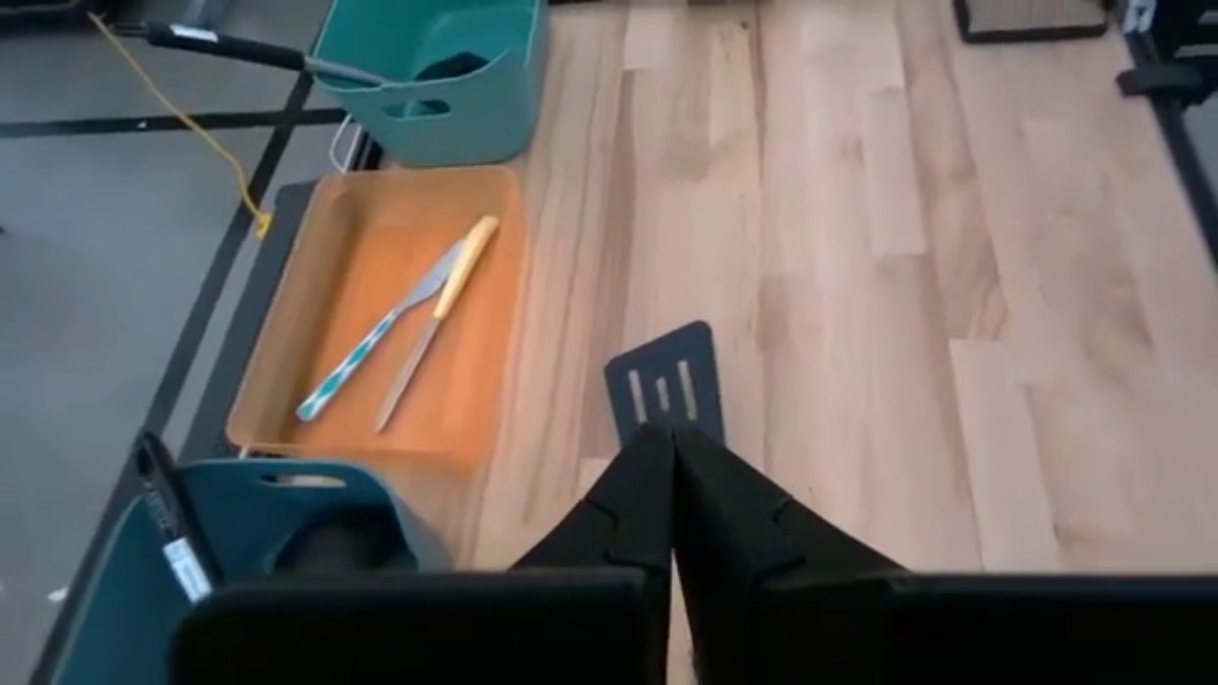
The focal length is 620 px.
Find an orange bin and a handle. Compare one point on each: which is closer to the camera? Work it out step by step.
Orange bin: pixel (387, 217), depth ≈ 59.0 cm
Handle: pixel (176, 37), depth ≈ 44.3 cm
Depths: 44.3 < 59.0
Closer: handle
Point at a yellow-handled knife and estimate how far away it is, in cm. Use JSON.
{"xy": [484, 229], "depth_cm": 56.2}
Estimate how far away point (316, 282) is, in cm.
54.3
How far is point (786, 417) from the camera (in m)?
0.457
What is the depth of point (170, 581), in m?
0.379
